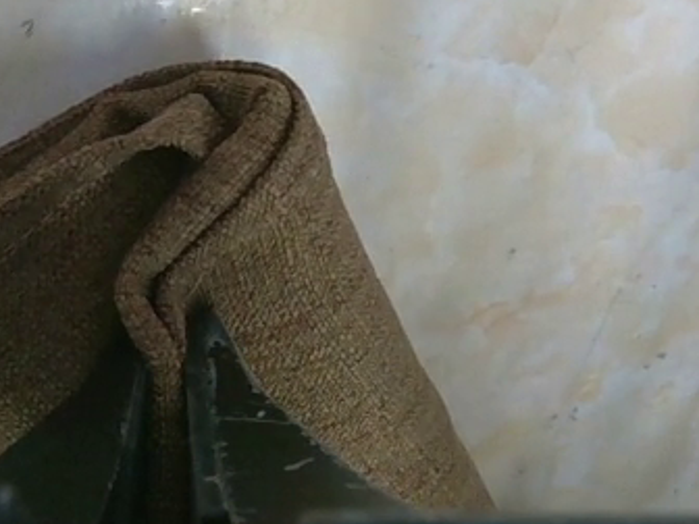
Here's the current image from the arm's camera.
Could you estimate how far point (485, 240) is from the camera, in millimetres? 197 mm or so.
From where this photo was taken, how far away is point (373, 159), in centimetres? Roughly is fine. The camera is 17 cm from point (373, 159).
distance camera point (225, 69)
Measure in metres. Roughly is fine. Point (225, 69) sits about 0.14 m away.
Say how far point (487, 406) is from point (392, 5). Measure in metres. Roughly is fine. Roughly 0.11 m in a straight line.
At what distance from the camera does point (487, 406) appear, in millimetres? Approximately 225 mm.
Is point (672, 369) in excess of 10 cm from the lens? yes
